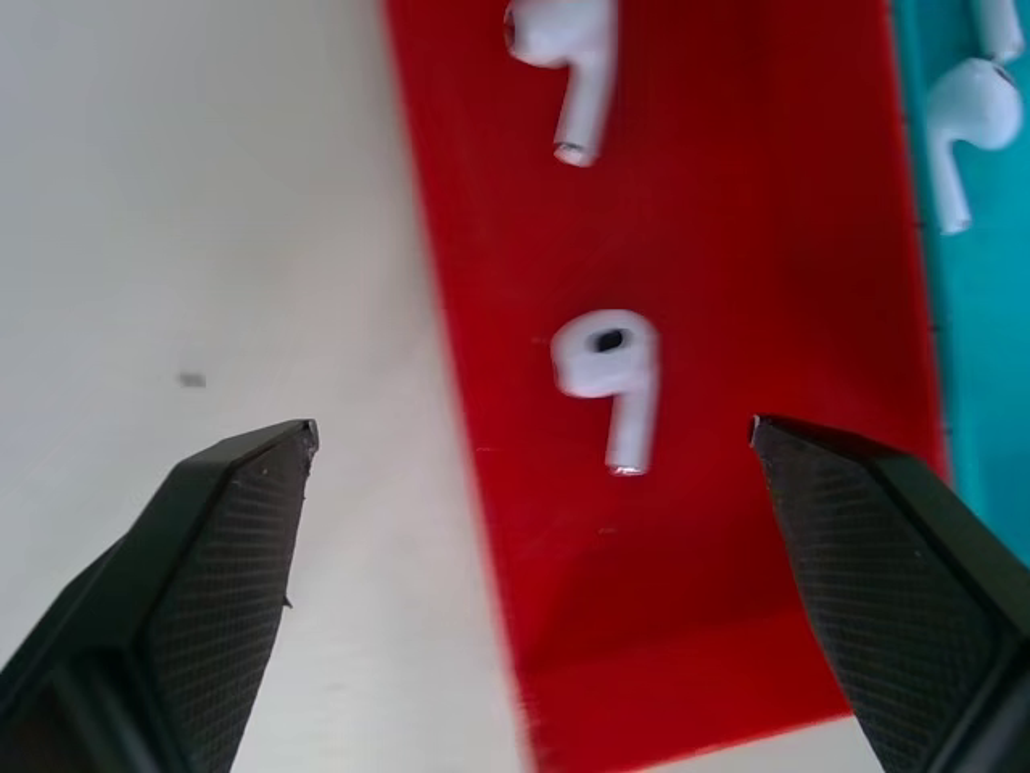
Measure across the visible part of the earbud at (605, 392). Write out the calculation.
True size ≈ 2.3 cm
Endpoints: (562, 392), (657, 392)
Apparent size = 657 - 562 = 95 px
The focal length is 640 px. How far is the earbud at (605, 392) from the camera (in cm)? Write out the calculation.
Distance from the camera = focal length · true size / apparent size = 640 · 2.3 / 95 = 15.5 cm
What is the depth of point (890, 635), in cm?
6.9
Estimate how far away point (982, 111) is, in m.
0.148
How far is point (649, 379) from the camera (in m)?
0.149
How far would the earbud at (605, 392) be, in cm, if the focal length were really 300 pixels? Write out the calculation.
Distance from the camera = focal length · true size / apparent size = 300 · 2.3 / 95 = 7.3 cm
